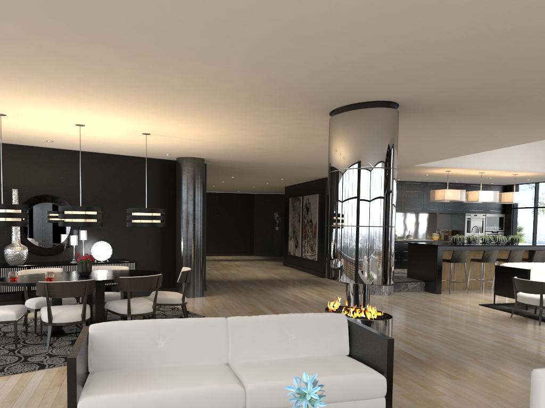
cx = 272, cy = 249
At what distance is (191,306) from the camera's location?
27.1ft

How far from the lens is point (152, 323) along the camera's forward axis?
3.33 metres

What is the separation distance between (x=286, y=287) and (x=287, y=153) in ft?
11.9

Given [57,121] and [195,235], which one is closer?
[57,121]

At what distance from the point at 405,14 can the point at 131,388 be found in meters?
2.73

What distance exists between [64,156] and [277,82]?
5546 millimetres

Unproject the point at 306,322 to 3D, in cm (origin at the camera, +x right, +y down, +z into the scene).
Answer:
(26, 57, 362)

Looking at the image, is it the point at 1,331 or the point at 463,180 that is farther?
the point at 463,180

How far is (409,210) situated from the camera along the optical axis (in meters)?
13.4

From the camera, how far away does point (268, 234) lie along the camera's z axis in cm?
2063

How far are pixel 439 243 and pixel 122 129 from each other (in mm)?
7598

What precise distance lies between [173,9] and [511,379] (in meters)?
4.41

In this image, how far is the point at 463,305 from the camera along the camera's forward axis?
8.85m

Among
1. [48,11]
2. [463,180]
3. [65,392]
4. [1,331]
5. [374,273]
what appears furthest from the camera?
[463,180]

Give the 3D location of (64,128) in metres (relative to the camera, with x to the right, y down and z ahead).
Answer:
(-2.83, -1.63, 6.37)

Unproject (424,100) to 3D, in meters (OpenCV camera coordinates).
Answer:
(1.49, -1.46, 4.61)

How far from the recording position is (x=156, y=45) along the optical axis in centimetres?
327

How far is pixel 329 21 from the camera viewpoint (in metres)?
2.84

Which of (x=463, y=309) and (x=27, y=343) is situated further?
(x=463, y=309)

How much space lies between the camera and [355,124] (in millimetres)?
4782

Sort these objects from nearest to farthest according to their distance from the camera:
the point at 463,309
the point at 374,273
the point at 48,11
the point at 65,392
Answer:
1. the point at 48,11
2. the point at 65,392
3. the point at 374,273
4. the point at 463,309

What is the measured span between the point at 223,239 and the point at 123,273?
542 inches

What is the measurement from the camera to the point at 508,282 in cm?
872
